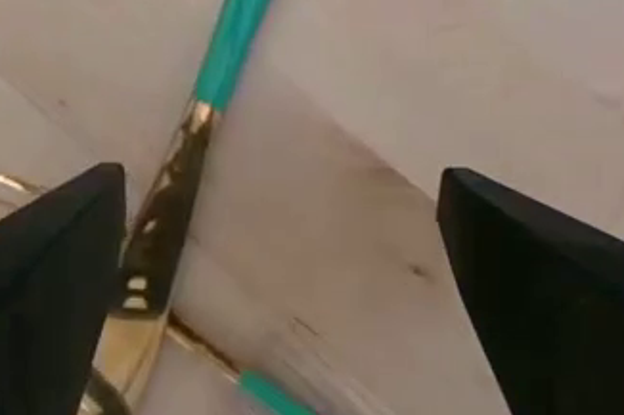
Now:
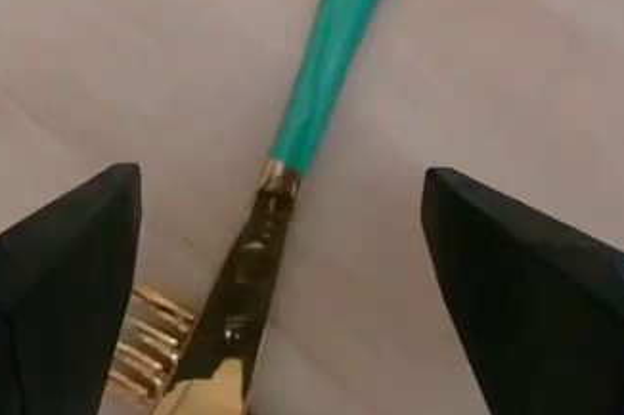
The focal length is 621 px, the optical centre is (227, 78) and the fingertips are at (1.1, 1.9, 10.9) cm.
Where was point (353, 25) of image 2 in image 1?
out of view
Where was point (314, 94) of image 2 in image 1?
[232, 46]
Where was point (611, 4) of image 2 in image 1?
out of view
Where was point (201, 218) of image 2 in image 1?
[132, 149]
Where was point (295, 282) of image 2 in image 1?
[213, 203]
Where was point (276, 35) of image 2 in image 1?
out of view
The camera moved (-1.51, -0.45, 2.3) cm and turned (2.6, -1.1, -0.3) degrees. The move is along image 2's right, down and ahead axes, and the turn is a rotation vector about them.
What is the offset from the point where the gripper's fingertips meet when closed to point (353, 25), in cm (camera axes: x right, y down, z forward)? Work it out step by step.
In image 1: out of view, so can't triangulate
Depth ~ 13.3 cm
Right of the camera = (x - centre x) * depth / focal length = (353 - 227) * 13.3 / 621 = 2.7 cm
Down from the camera = (y - centre y) * depth / focal length = (25 - 78) * 13.3 / 621 = -1.1 cm
From the fingertips = (right, down, depth) - fingertips = (2.7, -1.1, 13.3) - (1.1, 1.9, 10.9) = (1.6, -3.0, 2.4) cm
Is that point where the fingertips would close? no
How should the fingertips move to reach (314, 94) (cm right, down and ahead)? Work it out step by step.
In image 1: (232, 46)
Lens distortion: small
Without the rotation = (232, 46) rotated by (-2.6, 1.1, 0.3) degrees = (244, 74)
Parallax in x = 244 - 314 = -70 px
Pixels from centre = 244 - 227 = 17 px
Depth = (focal length * move right - pixels from centre * move ahead) / parallax = (621 * (-1.51) - 17 * 2.3) / (-70) = (-937.71 - 39.1) / (-70) = -976.81 / (-70) = 14.0 cm
Right of the camera = (x - centre x) * depth / focal length = (314 - 227) * 14.0 / 621 = 2.0 cm
Down from the camera = (y - centre y) * depth / focal length = (94 - 78) * 14.0 / 621 = 0.4 cm
From the fingertips = (right, down, depth) - fingertips = (2.0, 0.4, 14.0) - (1.1, 1.9, 10.9) = (0.9, -1.5, 3.1) cm
Is that point where the fingertips would close? no
